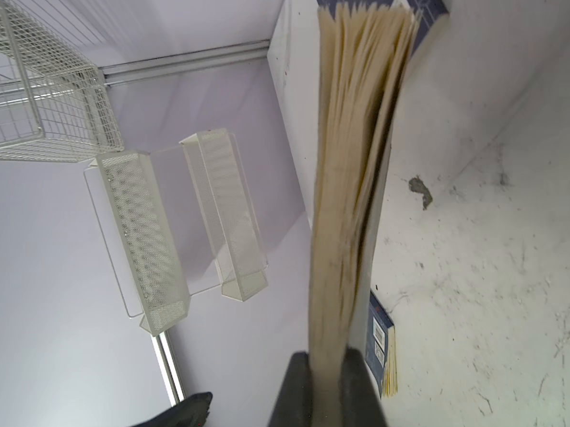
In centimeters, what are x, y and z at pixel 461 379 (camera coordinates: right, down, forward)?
(15.8, 13.8, 28.3)

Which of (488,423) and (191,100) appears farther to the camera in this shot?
(191,100)

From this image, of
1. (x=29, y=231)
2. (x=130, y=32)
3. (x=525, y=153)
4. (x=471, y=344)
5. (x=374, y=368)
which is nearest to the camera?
(x=525, y=153)

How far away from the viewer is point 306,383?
83 millimetres

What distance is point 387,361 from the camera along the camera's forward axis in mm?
437

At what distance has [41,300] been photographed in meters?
0.765

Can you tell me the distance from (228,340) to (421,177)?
714 mm

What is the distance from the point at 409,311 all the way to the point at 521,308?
0.171 m

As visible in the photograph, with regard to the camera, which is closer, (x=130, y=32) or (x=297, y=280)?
(x=130, y=32)

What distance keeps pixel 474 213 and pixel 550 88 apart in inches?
3.60

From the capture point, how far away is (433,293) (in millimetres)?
287

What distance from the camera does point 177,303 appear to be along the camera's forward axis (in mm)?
731

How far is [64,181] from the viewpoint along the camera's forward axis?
73.6 cm

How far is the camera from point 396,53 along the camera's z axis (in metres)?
0.092

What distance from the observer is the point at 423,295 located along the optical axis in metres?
0.310

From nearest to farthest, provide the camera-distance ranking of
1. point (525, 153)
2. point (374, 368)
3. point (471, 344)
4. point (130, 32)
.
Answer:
1. point (525, 153)
2. point (471, 344)
3. point (374, 368)
4. point (130, 32)

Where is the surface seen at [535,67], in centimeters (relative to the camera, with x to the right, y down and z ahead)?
(11.7, -6.3, 13.2)

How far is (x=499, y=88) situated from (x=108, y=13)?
56.0 cm

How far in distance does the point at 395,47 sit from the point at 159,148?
0.751 m

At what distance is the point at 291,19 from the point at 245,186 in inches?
15.26

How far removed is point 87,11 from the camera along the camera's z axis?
0.484m

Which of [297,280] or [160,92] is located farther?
[297,280]

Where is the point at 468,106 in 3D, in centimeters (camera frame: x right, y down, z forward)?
(11.2, -6.1, 18.1)
